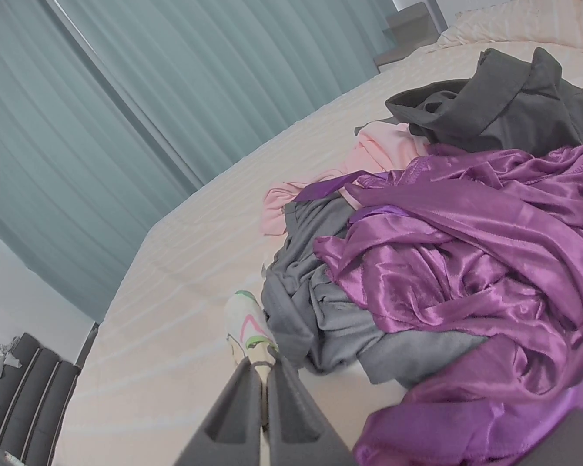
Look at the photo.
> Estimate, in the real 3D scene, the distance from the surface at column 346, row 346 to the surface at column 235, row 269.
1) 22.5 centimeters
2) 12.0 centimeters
1) 22.5 centimeters
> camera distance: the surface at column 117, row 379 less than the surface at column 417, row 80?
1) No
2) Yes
2) Yes
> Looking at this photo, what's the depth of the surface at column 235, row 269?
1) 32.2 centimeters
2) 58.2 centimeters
1) 32.2 centimeters
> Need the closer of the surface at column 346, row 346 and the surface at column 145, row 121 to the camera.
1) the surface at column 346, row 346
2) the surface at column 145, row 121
1) the surface at column 346, row 346
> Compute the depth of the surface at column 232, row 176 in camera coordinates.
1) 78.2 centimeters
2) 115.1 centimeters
1) 78.2 centimeters
